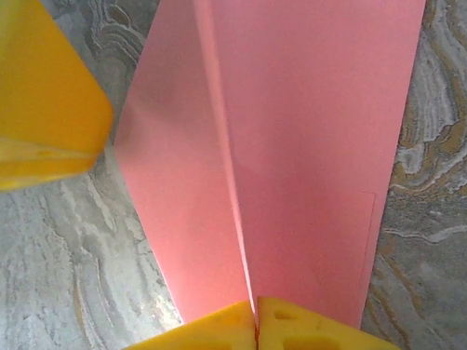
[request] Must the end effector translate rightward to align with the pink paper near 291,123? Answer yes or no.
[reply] Yes
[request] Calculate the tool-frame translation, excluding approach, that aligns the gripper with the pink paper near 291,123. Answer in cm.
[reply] Right 1.1 cm and up 3.9 cm
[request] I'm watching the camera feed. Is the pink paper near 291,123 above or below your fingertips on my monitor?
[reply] Above
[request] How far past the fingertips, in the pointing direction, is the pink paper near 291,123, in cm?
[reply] About 4.0 cm
